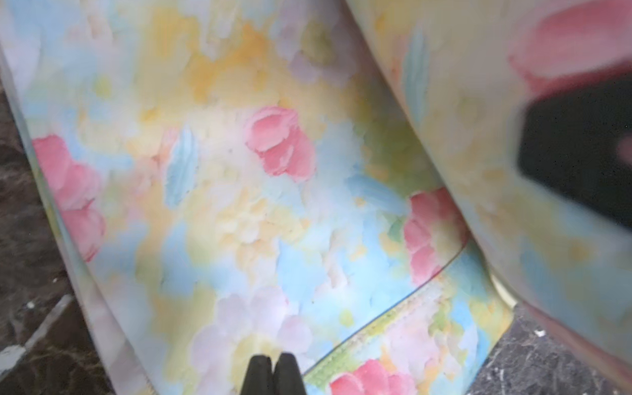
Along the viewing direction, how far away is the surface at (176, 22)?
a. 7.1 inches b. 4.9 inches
b
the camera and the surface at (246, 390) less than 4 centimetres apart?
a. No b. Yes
a
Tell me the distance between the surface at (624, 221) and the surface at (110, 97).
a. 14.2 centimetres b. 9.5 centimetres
a
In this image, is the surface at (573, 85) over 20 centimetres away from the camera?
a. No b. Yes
a
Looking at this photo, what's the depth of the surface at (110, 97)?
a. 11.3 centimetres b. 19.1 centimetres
a
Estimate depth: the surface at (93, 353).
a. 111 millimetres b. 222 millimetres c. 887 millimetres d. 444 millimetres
a
